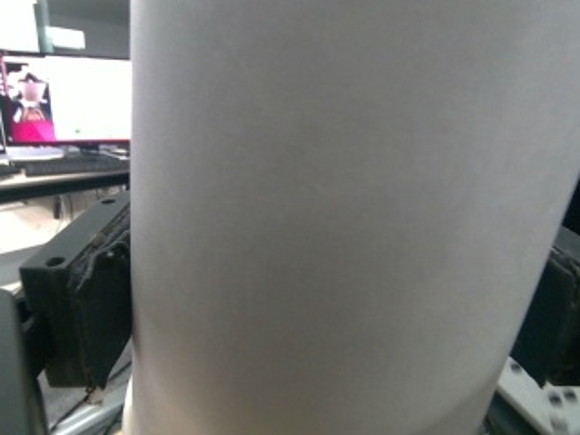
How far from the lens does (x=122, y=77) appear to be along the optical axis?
1.704 m

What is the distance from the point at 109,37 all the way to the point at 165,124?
3.845 meters

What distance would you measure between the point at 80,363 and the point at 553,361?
8.8cm

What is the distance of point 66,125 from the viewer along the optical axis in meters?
1.599

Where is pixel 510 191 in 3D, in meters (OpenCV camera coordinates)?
(0.029, -0.003, 0.051)

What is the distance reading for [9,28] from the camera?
2722 mm

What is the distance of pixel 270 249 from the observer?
0.052 meters

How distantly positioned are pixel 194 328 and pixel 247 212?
2.2cm

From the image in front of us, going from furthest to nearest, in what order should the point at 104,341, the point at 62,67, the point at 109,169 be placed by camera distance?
1. the point at 62,67
2. the point at 109,169
3. the point at 104,341

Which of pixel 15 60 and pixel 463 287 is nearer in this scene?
pixel 463 287

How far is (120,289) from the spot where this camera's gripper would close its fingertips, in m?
0.054

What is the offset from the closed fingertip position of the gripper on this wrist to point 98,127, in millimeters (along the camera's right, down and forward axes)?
(-835, -390, 1563)

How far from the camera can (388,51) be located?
0.043 meters

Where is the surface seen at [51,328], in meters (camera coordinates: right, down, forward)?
(-0.043, 0.020, 0.069)

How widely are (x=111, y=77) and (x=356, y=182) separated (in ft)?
6.237

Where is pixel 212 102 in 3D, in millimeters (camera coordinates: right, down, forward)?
(-10, -14, 49)

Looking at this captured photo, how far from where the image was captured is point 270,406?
61 millimetres

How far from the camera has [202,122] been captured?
50 mm

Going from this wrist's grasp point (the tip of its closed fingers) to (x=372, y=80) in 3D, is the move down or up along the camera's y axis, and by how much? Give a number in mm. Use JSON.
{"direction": "up", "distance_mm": 17}

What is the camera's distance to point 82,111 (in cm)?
162.5

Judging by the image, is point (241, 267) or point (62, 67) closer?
point (241, 267)

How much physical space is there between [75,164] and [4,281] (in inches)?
23.22

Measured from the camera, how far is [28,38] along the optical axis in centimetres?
282.2

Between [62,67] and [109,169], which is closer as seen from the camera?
[109,169]

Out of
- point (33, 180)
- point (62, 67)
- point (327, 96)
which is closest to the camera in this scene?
point (327, 96)

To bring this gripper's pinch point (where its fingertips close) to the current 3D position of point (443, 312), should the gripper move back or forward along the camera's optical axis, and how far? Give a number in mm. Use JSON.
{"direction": "back", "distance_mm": 56}

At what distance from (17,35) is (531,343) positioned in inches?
142.44
